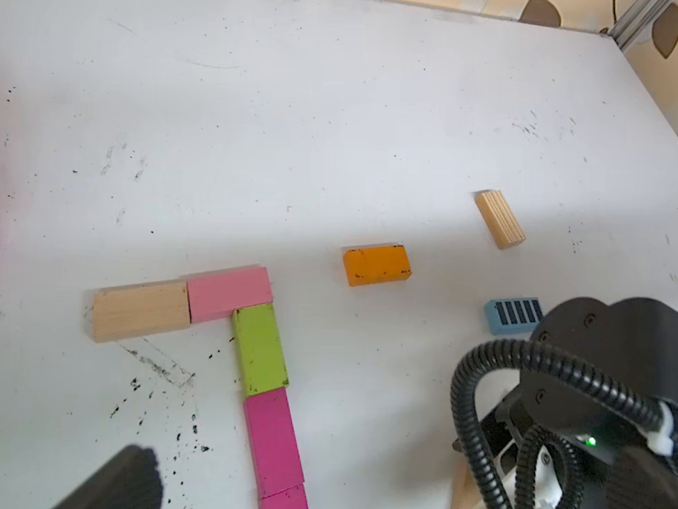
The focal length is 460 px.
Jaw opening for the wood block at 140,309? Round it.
around 3 cm
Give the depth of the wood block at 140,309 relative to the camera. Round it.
around 32 cm
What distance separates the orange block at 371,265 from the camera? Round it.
around 41 cm
